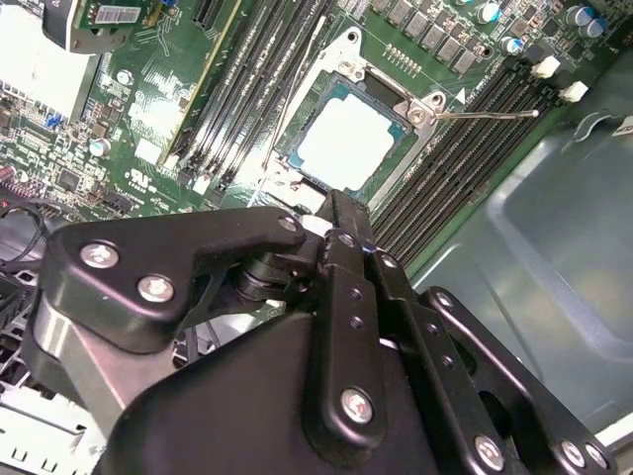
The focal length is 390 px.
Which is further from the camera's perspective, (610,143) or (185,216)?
(610,143)

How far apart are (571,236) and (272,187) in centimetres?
16.0

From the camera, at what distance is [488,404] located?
10.1 cm

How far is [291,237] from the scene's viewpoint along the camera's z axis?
10.8cm

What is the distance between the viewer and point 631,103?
0.595ft

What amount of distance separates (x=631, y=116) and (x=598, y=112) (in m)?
0.020

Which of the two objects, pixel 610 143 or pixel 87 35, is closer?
pixel 87 35

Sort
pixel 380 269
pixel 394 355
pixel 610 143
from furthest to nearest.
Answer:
1. pixel 610 143
2. pixel 380 269
3. pixel 394 355

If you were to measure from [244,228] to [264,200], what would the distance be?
0.150 m

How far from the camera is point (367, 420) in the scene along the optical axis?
61mm

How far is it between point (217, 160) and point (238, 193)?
0.081 ft

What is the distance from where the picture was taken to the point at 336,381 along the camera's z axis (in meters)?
0.064

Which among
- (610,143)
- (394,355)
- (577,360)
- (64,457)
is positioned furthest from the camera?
(64,457)

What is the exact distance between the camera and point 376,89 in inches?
8.33

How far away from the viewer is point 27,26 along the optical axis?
19.7cm

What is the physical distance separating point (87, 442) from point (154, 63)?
0.752 feet

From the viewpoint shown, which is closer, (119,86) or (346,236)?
(346,236)

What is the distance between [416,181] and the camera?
0.235 m

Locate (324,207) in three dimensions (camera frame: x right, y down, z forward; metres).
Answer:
(0.004, -0.012, 0.163)

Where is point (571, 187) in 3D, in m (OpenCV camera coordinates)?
(0.127, -0.024, 0.193)

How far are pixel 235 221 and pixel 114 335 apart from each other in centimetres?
4.4

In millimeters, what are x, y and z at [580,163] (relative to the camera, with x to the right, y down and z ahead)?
(134, -36, 196)

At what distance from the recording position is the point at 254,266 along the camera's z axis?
0.349 feet
